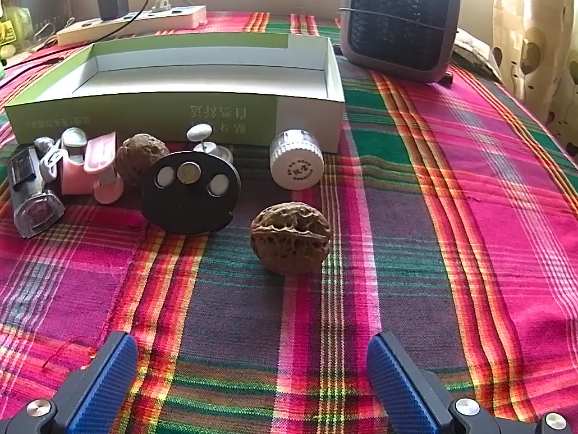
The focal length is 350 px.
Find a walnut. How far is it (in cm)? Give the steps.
Position in the image: (290, 235)
Opposite edges: (251, 238), (330, 238)
Apparent span = 330 - 251 = 79 px
True span: about 3.0 cm
Distance from the camera = focal length * true span / apparent span = 350 * 3.0 / 79 = 13.3 cm
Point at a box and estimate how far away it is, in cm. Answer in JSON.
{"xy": [274, 80], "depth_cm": 27.0}
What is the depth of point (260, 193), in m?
0.176
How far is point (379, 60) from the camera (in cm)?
29.0
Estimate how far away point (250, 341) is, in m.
0.122
